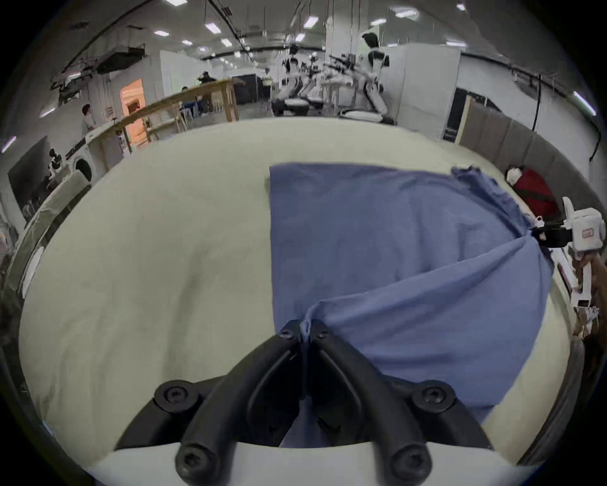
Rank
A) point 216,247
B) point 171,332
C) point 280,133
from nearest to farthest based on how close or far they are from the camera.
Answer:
point 171,332 < point 216,247 < point 280,133

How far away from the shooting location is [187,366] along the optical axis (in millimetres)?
88

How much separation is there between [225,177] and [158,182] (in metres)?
0.173

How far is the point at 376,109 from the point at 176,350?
108.69 inches

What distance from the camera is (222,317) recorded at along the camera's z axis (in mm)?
116

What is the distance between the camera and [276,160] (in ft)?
1.006

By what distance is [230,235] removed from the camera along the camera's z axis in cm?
17.3

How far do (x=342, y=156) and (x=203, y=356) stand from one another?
1.235ft

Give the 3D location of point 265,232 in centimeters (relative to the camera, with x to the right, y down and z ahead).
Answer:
(-3.8, -1.1, 17.6)

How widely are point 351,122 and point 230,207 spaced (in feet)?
2.413

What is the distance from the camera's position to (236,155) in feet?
1.107

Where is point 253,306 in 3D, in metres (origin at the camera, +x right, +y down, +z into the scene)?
(-0.037, 0.046, 0.123)

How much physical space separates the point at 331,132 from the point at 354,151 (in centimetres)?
18.5

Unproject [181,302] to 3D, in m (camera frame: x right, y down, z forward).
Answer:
(-0.100, 0.049, 0.120)

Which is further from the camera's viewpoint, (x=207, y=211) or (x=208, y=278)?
(x=207, y=211)

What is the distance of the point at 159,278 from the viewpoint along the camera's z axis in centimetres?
13.4

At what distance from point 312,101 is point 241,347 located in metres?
4.839

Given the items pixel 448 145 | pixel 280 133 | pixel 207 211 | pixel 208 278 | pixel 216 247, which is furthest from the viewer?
pixel 448 145

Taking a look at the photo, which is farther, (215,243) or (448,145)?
(448,145)

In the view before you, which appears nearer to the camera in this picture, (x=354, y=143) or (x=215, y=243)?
(x=215, y=243)

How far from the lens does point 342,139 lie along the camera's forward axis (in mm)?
431

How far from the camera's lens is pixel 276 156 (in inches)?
12.62

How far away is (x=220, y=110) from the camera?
4713 millimetres
